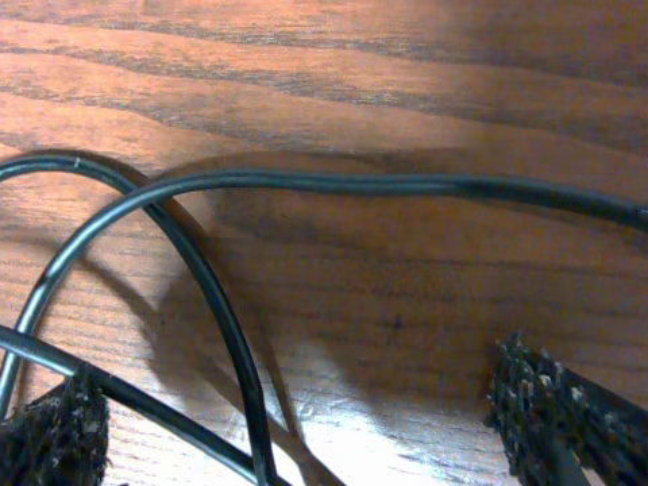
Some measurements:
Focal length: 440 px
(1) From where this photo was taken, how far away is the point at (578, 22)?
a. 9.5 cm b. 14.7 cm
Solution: a. 9.5 cm
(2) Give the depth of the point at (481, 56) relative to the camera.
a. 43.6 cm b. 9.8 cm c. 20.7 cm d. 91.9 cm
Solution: b. 9.8 cm
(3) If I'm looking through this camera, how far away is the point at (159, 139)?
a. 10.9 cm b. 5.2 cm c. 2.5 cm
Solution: a. 10.9 cm
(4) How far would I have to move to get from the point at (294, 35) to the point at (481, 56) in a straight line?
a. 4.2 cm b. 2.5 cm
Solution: a. 4.2 cm
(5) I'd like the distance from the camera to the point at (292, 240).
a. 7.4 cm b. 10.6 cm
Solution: b. 10.6 cm
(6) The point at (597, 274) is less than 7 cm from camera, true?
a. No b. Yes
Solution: a. No
